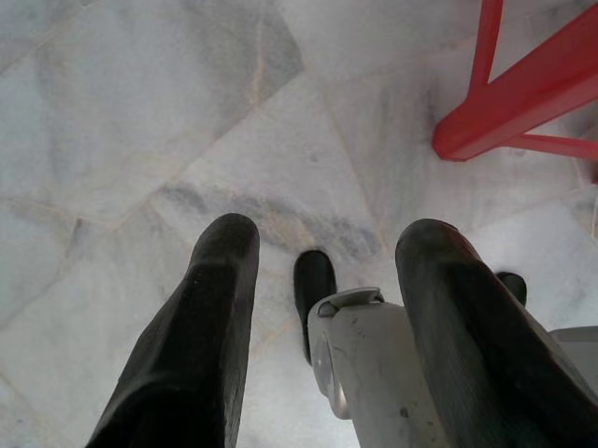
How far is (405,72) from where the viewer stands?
663mm

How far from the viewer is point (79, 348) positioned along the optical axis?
665 mm

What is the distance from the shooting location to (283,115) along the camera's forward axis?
662 mm

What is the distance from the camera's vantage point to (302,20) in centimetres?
66.4

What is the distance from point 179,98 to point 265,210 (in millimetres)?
248

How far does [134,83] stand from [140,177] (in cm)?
16.7

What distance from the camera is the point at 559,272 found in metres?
0.665

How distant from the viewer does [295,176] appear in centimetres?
66.2

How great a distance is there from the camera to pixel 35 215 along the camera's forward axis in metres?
0.665

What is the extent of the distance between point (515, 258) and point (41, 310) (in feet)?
2.731

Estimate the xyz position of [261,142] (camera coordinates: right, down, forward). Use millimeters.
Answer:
(-70, -145, 662)

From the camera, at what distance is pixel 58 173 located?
26.20 inches

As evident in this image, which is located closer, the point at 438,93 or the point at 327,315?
the point at 327,315

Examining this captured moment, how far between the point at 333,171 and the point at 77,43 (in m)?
0.504

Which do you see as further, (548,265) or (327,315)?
(548,265)

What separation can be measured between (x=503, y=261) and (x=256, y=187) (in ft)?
1.472

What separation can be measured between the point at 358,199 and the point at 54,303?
0.560m

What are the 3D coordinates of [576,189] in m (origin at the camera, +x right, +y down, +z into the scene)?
(0.483, -0.065, 0.664)

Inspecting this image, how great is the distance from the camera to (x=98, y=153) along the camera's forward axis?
0.665m

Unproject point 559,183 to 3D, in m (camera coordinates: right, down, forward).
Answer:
(0.451, -0.074, 0.663)
